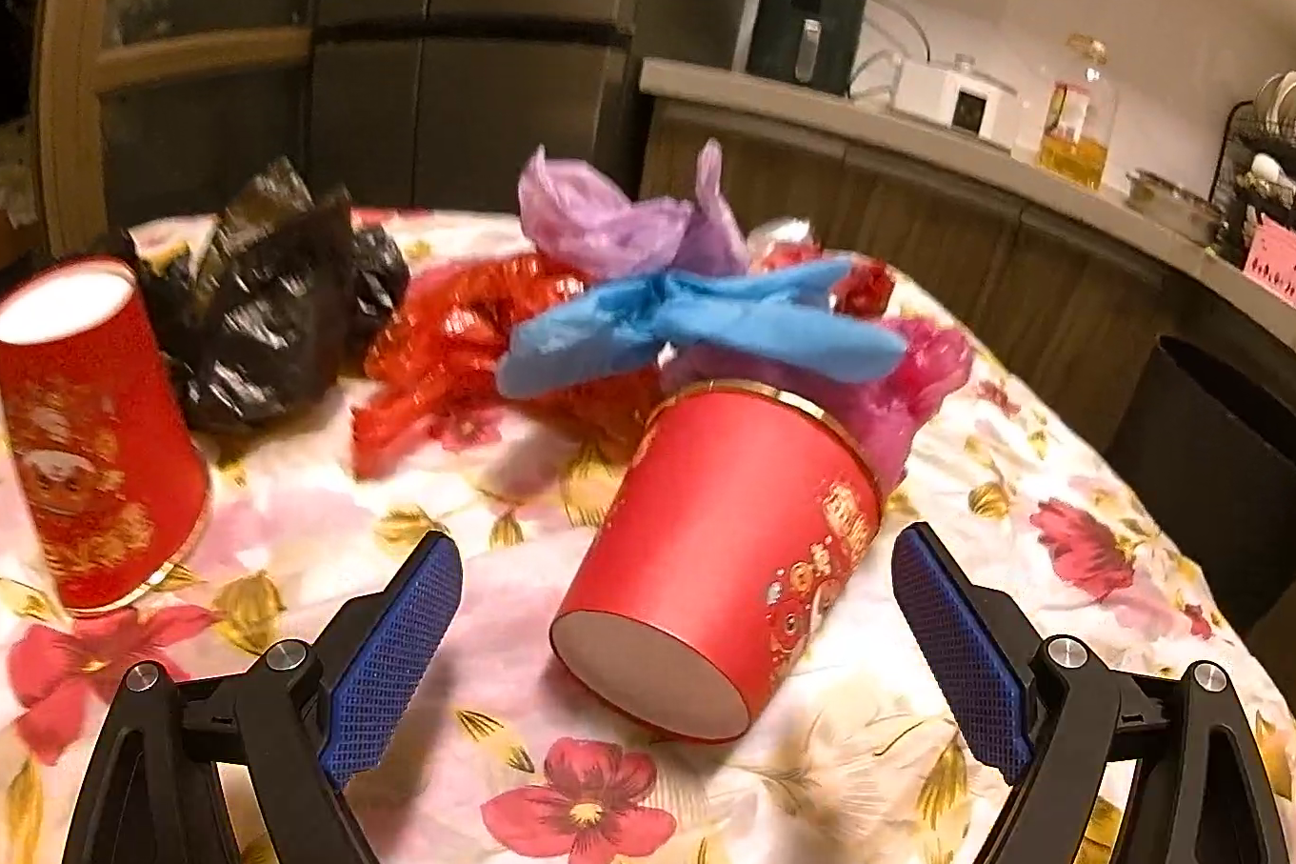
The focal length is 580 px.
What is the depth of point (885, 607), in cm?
18.0
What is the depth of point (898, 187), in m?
0.816
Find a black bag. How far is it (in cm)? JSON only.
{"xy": [273, 309], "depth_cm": 16.8}
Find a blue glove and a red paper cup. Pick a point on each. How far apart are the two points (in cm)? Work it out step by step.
Blue glove: at (704, 321), depth ≈ 18.5 cm
Red paper cup: at (732, 546), depth ≈ 12.5 cm
Difference in the image plane ≈ 5.6 cm
Depth difference = 18.5 - 12.5 = 6.0 cm
Straight-line distance = sqrt(difference in the image plane^2 + depth difference^2) = sqrt(5.6^2 + 6.0^2) = 8.2 cm
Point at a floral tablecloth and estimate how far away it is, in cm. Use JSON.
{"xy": [588, 821], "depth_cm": 10.8}
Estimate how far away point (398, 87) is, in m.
0.859
